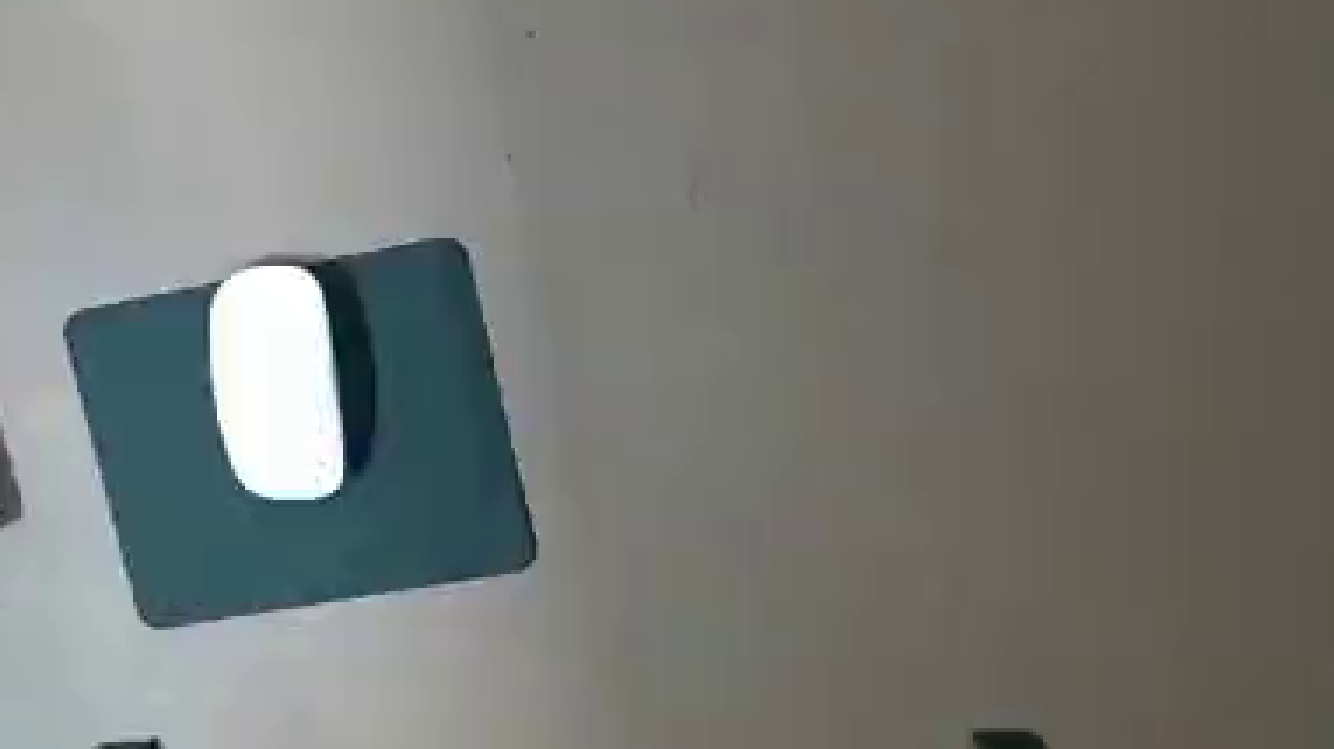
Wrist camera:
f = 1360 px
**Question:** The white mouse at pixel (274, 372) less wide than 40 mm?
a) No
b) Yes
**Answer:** a) No

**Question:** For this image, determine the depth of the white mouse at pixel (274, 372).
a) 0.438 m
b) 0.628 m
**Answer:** b) 0.628 m

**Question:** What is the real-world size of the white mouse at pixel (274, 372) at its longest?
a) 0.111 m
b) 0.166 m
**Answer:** a) 0.111 m

